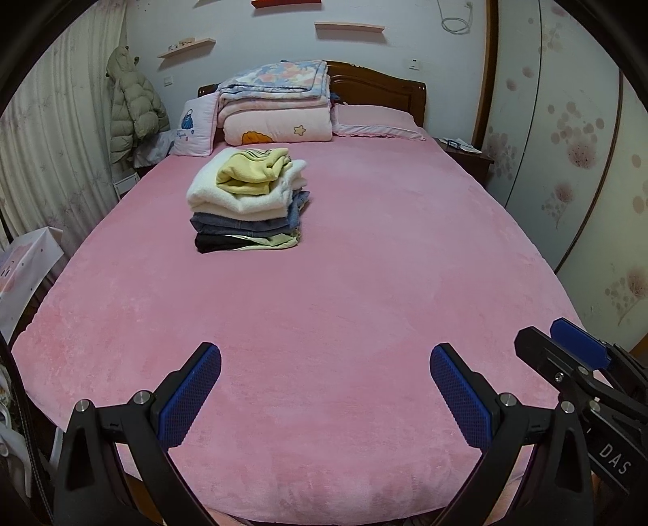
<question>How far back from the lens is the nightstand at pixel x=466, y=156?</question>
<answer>approx. 145.0 cm</answer>
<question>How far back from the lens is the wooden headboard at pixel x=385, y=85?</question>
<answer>approx. 140.6 cm</answer>
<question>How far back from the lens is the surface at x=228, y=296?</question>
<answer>approx. 48.7 cm</answer>
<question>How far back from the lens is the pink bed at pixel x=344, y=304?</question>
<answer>approx. 47.6 cm</answer>
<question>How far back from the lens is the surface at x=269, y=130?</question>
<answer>approx. 118.6 cm</answer>
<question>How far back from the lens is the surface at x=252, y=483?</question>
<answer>approx. 23.7 cm</answer>
